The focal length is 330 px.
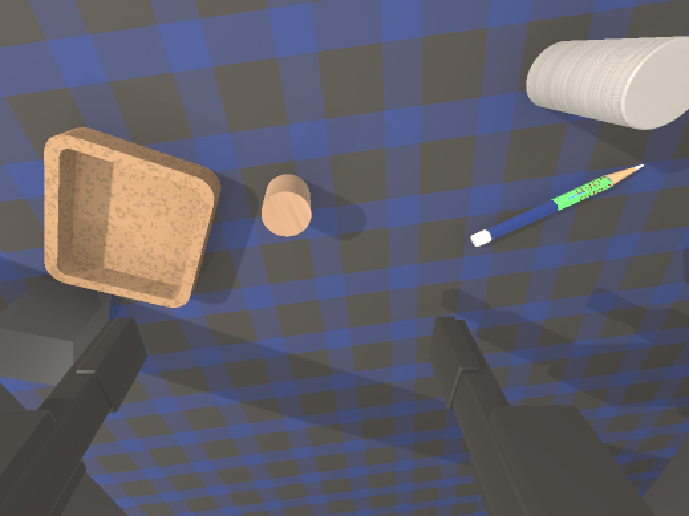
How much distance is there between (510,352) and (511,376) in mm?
36

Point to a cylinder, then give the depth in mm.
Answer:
[287,206], 182 mm

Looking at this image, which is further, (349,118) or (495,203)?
(495,203)

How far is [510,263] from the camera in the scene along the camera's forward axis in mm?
263

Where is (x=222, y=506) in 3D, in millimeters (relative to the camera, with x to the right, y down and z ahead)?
(-157, 311, 429)

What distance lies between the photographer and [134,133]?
0.578 feet

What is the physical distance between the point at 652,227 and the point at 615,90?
0.575ft

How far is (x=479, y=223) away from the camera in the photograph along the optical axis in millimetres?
239

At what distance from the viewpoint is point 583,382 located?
14.24 inches

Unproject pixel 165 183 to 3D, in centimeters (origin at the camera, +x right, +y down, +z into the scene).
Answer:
(-11.1, -4.7, 19.2)

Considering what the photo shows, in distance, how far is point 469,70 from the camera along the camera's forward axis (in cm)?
18.1

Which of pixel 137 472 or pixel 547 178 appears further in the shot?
pixel 137 472

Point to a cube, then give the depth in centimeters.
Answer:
(45, 330), 19.4 centimeters

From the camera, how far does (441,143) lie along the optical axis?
0.203m

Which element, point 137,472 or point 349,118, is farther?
point 137,472

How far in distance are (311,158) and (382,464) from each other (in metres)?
0.379

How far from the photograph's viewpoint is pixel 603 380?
363 millimetres

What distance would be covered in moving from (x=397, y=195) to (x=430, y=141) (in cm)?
3.9

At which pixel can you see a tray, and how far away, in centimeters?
[125, 216], 20.0 centimeters

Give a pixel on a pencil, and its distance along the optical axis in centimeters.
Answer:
(551, 206), 22.9 centimeters

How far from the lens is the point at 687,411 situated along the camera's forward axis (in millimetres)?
415
